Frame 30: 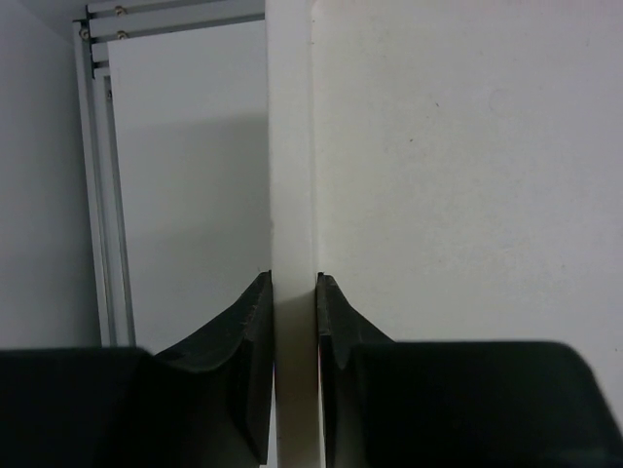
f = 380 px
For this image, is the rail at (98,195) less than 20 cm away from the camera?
no
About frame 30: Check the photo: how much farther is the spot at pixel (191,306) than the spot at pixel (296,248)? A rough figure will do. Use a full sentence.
Along the optical axis, the spot at pixel (191,306) is offset behind the spot at pixel (296,248) by 28 cm.
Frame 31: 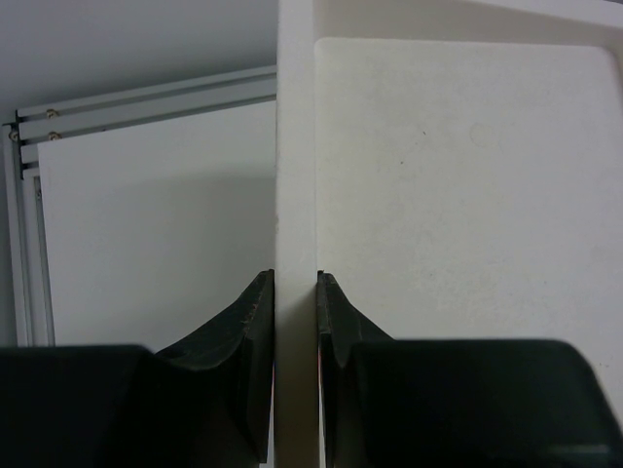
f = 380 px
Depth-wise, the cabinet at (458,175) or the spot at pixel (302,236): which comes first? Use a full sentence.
From the camera's viewpoint, the closer of the cabinet at (458,175) and the spot at pixel (302,236) is the spot at pixel (302,236).
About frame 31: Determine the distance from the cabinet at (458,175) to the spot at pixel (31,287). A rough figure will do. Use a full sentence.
The Euclidean distance from the cabinet at (458,175) to the spot at pixel (31,287) measures 45 cm.
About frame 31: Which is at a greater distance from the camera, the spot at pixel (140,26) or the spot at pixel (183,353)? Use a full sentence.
Looking at the spot at pixel (140,26) and the spot at pixel (183,353), the one further back is the spot at pixel (140,26).
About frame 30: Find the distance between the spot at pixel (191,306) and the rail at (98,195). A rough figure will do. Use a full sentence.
Measured in 3D, the distance from the spot at pixel (191,306) to the rail at (98,195) is 18 cm.
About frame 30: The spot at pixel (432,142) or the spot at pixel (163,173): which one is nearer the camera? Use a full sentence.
Comparing the spot at pixel (432,142) and the spot at pixel (163,173), the smaller distance from the camera belongs to the spot at pixel (432,142).
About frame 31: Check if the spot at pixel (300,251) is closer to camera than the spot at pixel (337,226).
yes
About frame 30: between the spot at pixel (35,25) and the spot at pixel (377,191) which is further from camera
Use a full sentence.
As for the spot at pixel (35,25) and the spot at pixel (377,191), the farther away is the spot at pixel (35,25).
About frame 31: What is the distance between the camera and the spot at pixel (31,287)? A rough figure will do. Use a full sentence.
Along the camera's viewing axis, the spot at pixel (31,287) is 42 cm out.
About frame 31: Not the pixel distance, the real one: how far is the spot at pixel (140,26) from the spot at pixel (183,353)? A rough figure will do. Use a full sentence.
The segment joining the spot at pixel (140,26) and the spot at pixel (183,353) has a length of 43 cm.
